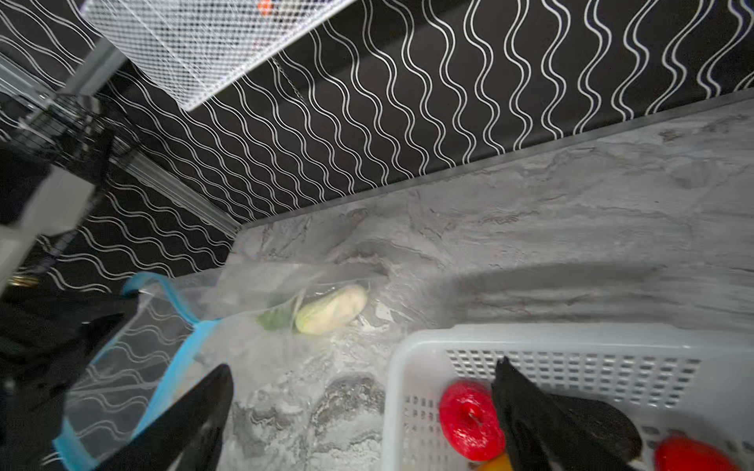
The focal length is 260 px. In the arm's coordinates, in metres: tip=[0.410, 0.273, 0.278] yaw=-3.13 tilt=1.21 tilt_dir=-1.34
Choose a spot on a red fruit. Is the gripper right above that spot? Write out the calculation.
Red fruit: at (469, 424)
Where the gripper would land: (475, 423)
Error right in the image ~ -0.005 m
Error up in the image ~ 0.000 m
Image right, in the arm's axes = (cos(yaw), sin(yaw)) = (cos(-3.13), sin(-3.13)) = (-1.000, -0.012)
Image up, in the arm's axes = (-sin(yaw), cos(yaw)) = (0.012, -1.000)
Move = error right * image right + error up * image up = -0.005 * (-1.000, -0.012) + 0.000 * (0.012, -1.000) = (0.005, 0.000) m
Goal = tip + move = (0.410, 0.273) + (0.005, 0.000) = (0.415, 0.273) m
Distance to move = sqrt(0.005**2 + 0.000**2) = 0.005 m
Lined up (within 0.02 m)? 0.005 < 0.02, so yes
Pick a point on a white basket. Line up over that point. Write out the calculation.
White basket: at (676, 376)
Where the gripper would land: (475, 423)
Error right in the image ~ 0.144 m
Error up in the image ~ 0.018 m
Image right, in the arm's axes = (cos(yaw), sin(yaw)) = (cos(-3.13), sin(-3.13)) = (-1.000, -0.012)
Image up, in the arm's axes = (-sin(yaw), cos(yaw)) = (0.012, -1.000)
Move = error right * image right + error up * image up = 0.144 * (-1.000, -0.012) + 0.018 * (0.012, -1.000) = (-0.144, -0.020) m
Goal = tip + move = (0.410, 0.273) + (-0.144, -0.020) = (0.266, 0.253) m
Distance to move = sqrt((-0.144)**2 + (-0.020)**2) = 0.145 m
Lined up already (within 0.02 m)? 0.145 >= 0.02, so no
